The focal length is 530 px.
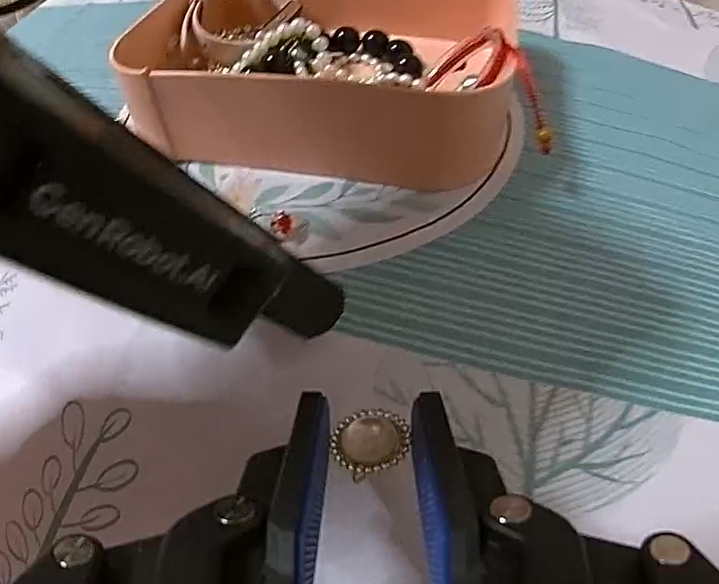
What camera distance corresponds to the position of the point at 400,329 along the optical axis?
17.2 cm

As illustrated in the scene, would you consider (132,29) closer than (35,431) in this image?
No

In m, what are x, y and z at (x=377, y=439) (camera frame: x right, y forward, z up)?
(0.004, 0.123, -0.035)

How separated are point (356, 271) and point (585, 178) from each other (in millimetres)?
109

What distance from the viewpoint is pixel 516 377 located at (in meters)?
0.159

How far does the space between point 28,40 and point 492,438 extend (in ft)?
1.440

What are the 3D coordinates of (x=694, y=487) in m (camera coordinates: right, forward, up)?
(0.103, 0.132, -0.062)

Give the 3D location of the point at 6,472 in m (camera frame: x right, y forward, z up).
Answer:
(-0.120, 0.143, -0.063)

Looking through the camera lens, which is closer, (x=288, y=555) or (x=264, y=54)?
(x=288, y=555)

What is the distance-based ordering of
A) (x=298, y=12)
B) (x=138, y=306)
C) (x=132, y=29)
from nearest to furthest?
1. (x=138, y=306)
2. (x=132, y=29)
3. (x=298, y=12)

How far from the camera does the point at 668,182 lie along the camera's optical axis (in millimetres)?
208

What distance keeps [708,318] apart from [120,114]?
0.959 ft

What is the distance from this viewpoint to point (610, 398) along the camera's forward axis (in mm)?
152

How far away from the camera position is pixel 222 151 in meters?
0.216

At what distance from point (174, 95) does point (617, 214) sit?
0.614 ft

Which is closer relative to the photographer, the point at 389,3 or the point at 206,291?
the point at 206,291

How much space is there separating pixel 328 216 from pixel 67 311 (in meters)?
0.109

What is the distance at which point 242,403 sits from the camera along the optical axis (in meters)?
0.158

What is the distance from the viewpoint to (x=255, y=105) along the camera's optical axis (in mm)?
192

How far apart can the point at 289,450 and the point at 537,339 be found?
100 mm

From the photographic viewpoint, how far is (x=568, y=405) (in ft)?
0.499

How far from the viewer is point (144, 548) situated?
0.073 meters

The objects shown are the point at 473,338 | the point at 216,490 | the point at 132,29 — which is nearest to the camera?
the point at 216,490
